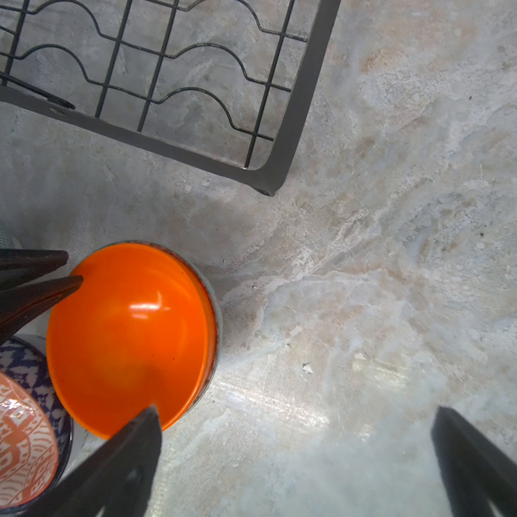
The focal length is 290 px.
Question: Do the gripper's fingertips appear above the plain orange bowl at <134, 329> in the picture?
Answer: no

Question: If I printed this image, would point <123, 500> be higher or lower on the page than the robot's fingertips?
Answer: lower

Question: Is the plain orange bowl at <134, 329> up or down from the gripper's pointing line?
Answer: down

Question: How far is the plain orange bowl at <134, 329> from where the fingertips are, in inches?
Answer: 6.3 in

